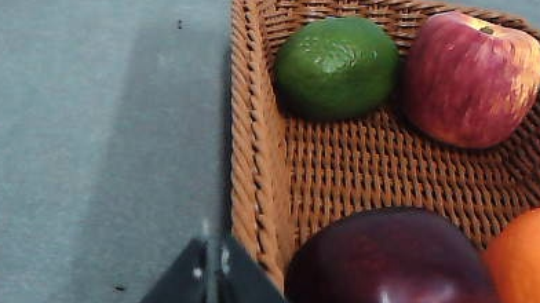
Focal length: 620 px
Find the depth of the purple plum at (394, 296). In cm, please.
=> approximately 19.0cm
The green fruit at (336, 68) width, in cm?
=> approximately 7.0cm
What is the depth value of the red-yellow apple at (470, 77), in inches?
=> approximately 12.9in
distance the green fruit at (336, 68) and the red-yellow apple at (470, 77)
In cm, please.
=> approximately 6.8cm
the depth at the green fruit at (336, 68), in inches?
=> approximately 13.1in
